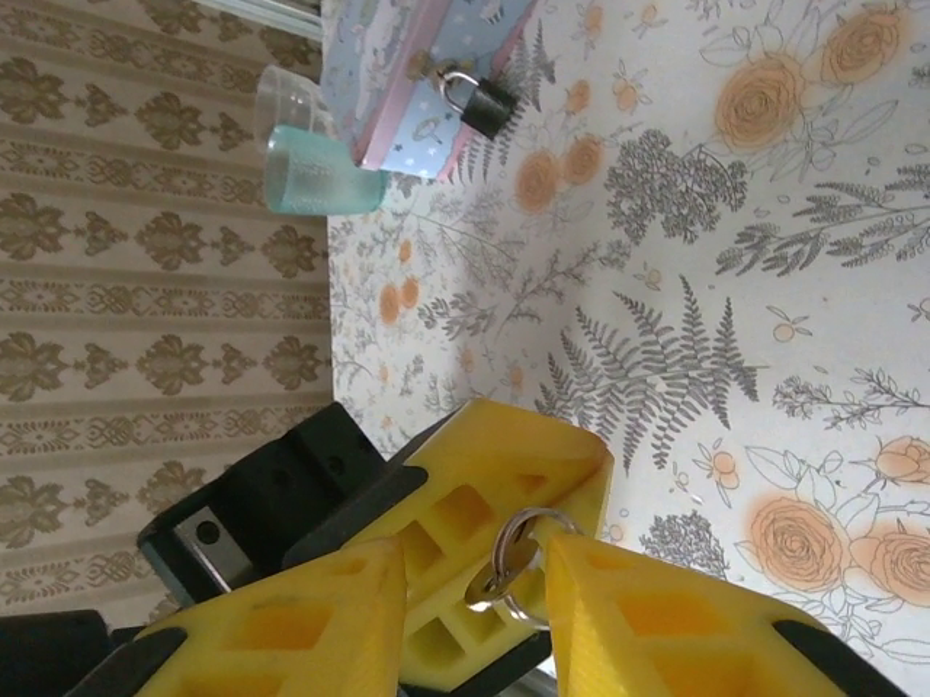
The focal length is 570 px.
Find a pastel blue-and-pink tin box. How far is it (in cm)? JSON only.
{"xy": [395, 122], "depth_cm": 39.9}
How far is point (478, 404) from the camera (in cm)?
13.8
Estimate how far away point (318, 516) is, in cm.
16.1
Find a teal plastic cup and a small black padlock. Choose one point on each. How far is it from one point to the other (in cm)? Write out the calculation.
Teal plastic cup: pixel (314, 177), depth ≈ 49.2 cm
Small black padlock: pixel (488, 109), depth ≈ 38.5 cm
Difference across the image ≈ 14.8 cm
Depth difference = 49.2 − 38.5 = 10.7 cm
Distance = √(difference across the image² + depth difference²) = √(14.8² + 10.7²) = 18.3 cm
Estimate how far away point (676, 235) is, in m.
0.29
